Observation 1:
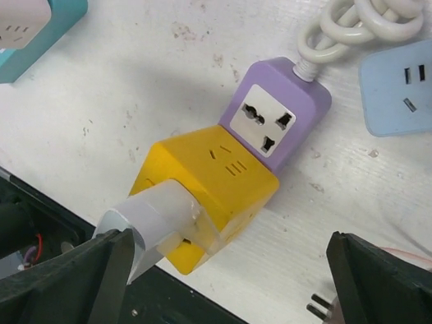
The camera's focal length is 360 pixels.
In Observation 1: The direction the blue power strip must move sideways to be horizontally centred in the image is left.
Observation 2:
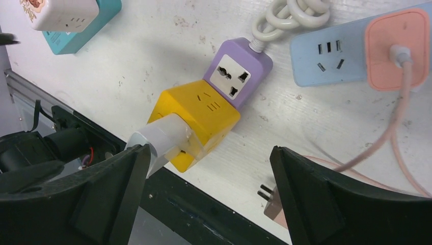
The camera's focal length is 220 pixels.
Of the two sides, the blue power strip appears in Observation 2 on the right.
